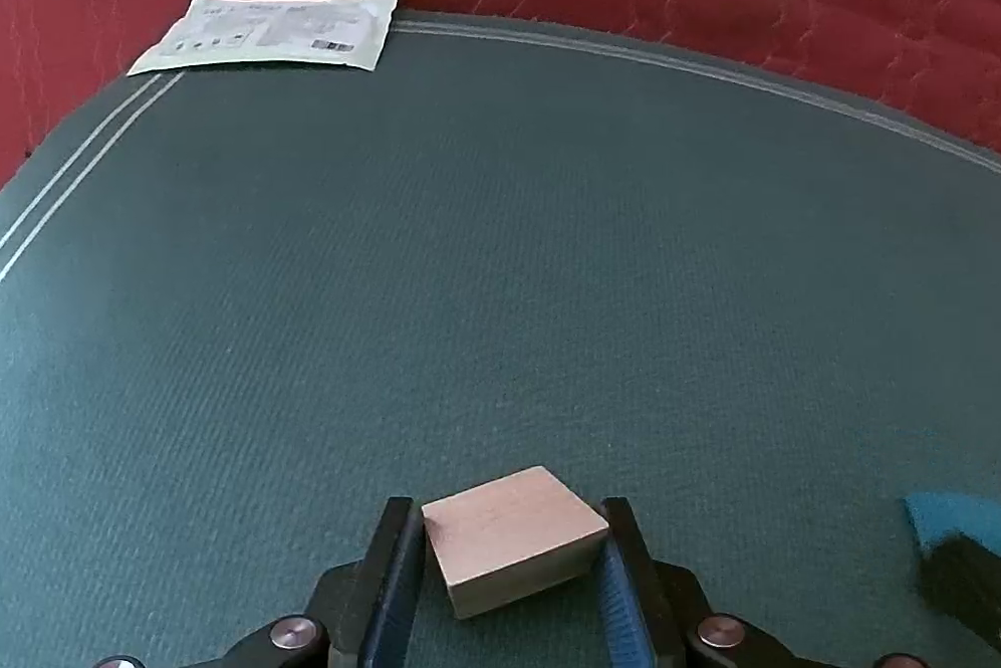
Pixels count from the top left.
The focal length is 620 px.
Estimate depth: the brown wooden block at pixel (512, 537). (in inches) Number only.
4.4
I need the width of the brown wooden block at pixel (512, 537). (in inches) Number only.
1.2
